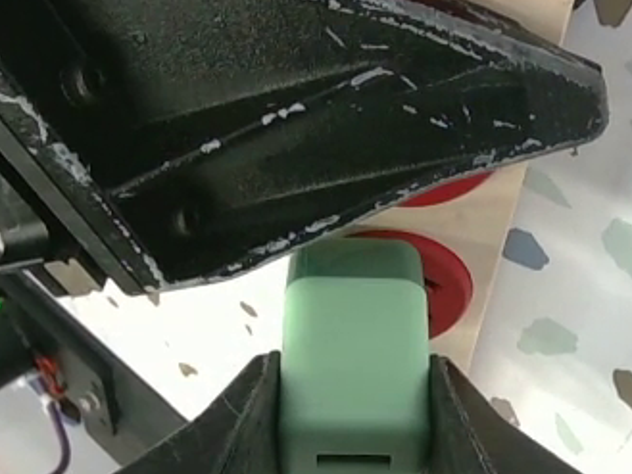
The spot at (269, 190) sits 5.2 in from the camera.
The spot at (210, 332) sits 13.7 in from the camera.
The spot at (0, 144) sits 4.5 in from the camera.
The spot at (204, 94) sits 4.7 in from the camera.
